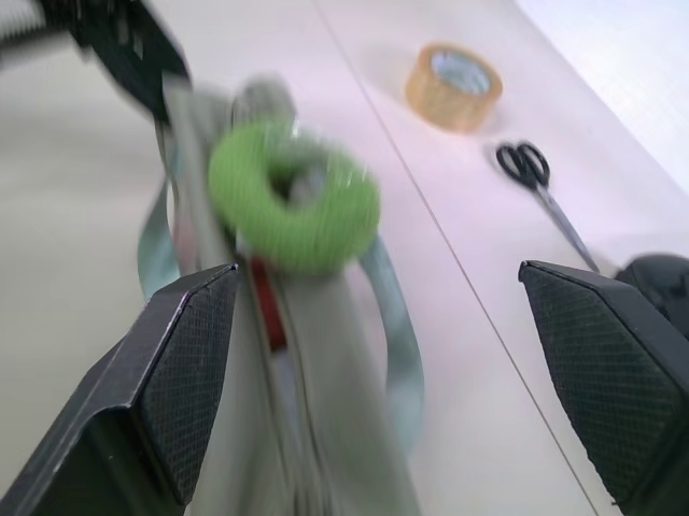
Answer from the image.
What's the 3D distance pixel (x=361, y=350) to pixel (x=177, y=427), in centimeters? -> 9.5 centimeters
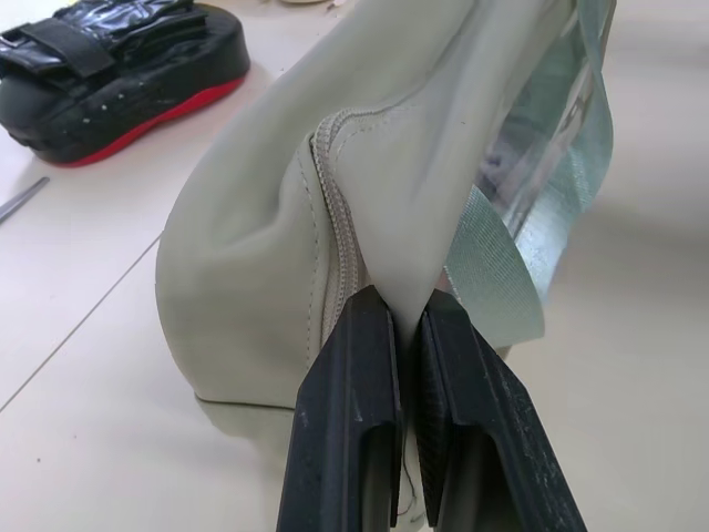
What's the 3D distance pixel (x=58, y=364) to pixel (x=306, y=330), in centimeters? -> 21.9 centimeters
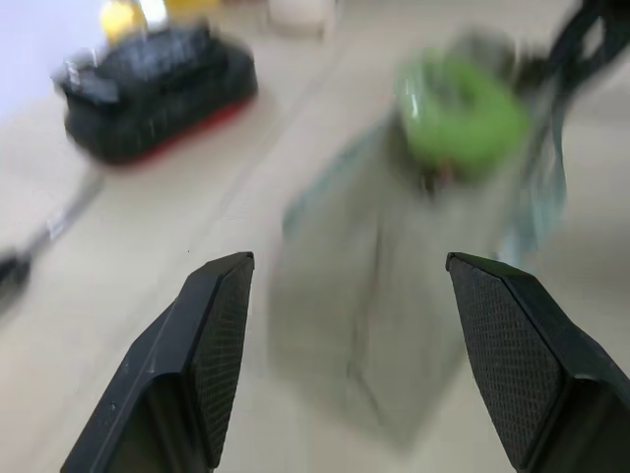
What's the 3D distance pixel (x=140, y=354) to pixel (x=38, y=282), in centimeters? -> 35.4 centimeters
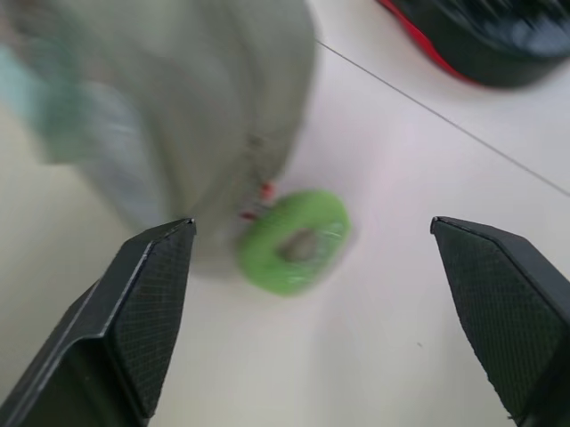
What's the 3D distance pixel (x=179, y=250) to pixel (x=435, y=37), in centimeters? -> 33.9 centimeters
